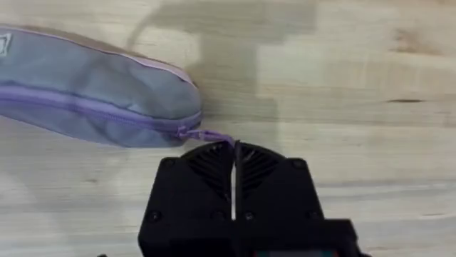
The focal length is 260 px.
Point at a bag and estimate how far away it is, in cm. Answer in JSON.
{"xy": [103, 96], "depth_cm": 20.0}
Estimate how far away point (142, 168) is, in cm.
29.6
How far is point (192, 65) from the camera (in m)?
0.272
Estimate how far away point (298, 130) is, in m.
0.319
